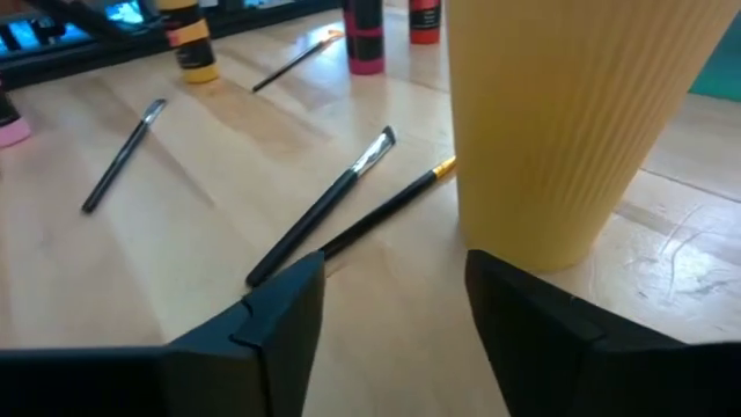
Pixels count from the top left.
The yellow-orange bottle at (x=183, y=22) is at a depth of 31 centimetres.
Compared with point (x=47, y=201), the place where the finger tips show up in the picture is lower.
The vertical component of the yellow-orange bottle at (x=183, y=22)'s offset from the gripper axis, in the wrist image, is 9 centimetres up.
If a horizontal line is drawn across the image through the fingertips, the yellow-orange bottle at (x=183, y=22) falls above it.
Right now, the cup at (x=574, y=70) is 7 centimetres from the gripper tips.
